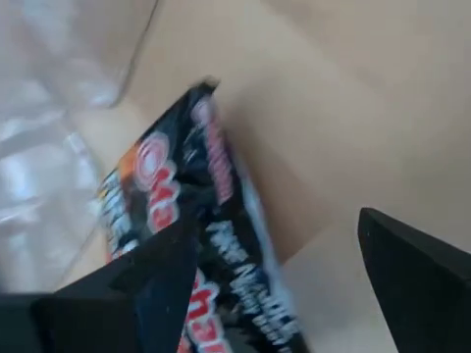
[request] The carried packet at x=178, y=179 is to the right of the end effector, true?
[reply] no
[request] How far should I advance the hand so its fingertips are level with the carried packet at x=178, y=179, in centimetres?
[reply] 2.5 centimetres
